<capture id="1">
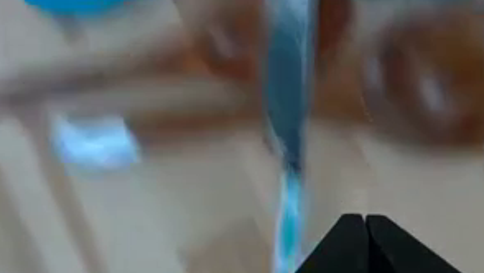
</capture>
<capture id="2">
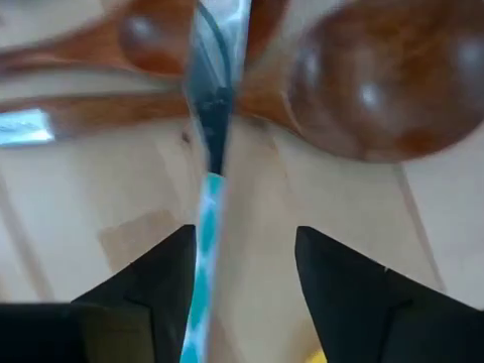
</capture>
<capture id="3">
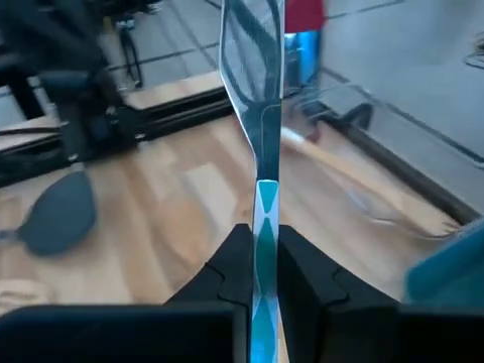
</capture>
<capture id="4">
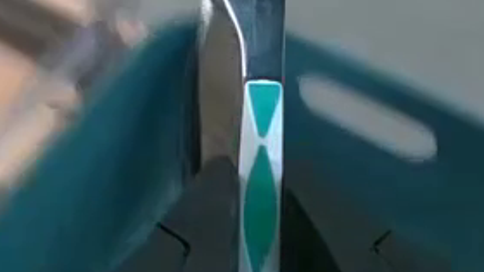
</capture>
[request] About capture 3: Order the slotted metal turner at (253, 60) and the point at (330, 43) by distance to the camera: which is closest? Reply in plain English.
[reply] The slotted metal turner at (253, 60) is the nearer one.
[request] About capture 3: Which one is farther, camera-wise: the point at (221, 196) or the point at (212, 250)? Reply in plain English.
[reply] The point at (221, 196), I'd say.
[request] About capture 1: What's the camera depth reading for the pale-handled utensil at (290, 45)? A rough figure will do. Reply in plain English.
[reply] The camera is 205 mm from the pale-handled utensil at (290, 45).
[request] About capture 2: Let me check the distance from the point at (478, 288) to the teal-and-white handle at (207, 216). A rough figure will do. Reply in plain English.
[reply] It comes to 115 mm.
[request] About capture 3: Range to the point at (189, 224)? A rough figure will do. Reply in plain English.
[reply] The camera is 433 mm from the point at (189, 224).
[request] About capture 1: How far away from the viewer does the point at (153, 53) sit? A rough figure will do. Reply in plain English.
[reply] 238 mm.
